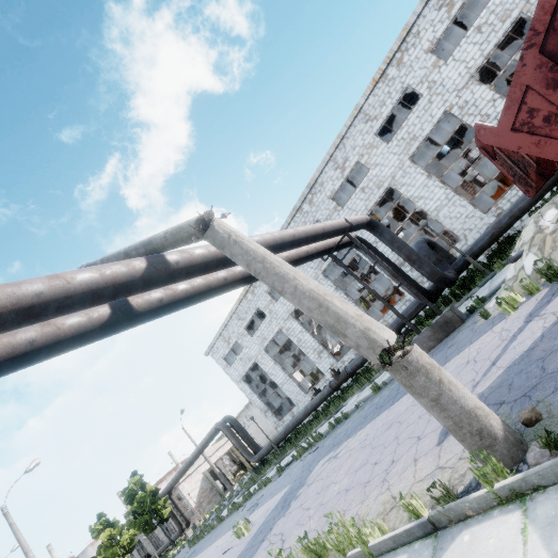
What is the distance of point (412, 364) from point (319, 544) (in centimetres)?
347

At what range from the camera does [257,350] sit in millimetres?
29437

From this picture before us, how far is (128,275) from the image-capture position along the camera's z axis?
515cm

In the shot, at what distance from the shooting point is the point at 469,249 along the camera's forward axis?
606 inches

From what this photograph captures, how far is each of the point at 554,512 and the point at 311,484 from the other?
829 centimetres

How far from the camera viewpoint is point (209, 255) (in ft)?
21.7

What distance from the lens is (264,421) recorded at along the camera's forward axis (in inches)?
2407

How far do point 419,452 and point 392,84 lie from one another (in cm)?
2010

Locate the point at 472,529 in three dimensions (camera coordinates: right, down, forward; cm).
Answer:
(176, 230, 307)

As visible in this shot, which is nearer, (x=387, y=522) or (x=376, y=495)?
(x=387, y=522)

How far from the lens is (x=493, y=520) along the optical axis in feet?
9.71

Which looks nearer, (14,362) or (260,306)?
(14,362)

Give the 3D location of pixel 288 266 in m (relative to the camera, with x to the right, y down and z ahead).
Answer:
(0.12, -0.16, 4.51)

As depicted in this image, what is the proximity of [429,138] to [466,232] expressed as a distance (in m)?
5.77

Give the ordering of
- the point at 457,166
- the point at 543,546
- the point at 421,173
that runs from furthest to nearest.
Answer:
1. the point at 457,166
2. the point at 421,173
3. the point at 543,546

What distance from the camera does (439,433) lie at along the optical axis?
539 cm

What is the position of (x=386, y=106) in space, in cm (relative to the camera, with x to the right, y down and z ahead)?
(611, -979, 2002)

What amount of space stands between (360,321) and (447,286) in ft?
37.8

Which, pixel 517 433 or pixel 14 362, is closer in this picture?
pixel 517 433

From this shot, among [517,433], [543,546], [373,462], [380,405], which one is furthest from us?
[380,405]

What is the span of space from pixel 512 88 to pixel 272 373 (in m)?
26.0

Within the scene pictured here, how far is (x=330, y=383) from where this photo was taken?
2094cm

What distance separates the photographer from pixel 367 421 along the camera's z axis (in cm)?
1034
